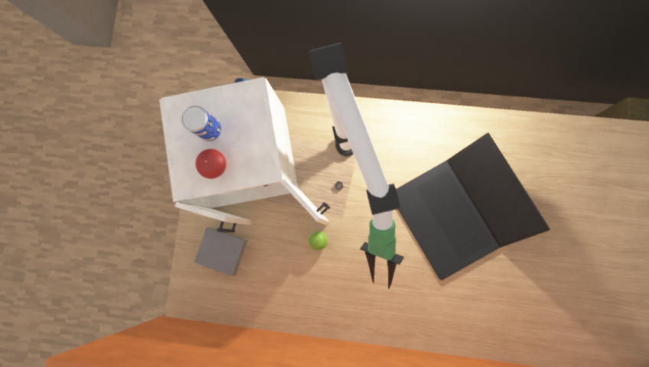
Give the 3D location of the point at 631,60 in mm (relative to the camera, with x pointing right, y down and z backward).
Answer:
(1103, -442, -1724)

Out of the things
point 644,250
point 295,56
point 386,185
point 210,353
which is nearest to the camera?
point 386,185

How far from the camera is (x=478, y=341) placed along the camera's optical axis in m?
1.464

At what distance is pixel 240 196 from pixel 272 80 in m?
0.967

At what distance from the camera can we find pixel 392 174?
1.547 metres

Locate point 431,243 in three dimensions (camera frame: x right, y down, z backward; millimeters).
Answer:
(334, 188, -1499)

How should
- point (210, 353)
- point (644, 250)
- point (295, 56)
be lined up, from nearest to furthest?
point (210, 353), point (644, 250), point (295, 56)

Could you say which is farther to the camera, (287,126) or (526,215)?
(287,126)

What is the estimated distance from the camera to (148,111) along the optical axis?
240.0 centimetres

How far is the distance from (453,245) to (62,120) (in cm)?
203.9

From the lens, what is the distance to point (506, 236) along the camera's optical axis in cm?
144.3

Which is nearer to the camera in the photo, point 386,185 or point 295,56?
point 386,185

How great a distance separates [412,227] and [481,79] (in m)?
0.911

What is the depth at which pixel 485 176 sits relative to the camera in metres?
1.420

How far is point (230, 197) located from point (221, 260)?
0.672ft

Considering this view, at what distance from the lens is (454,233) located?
1.495 meters

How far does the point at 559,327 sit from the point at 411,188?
24.01 inches

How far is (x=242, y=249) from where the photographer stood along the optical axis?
1.527 meters

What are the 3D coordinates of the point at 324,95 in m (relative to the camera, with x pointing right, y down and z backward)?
(0.001, -0.295, -1.597)

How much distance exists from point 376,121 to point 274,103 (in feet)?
1.210

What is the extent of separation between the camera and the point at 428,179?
1.523m

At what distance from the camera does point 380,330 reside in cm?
149.3
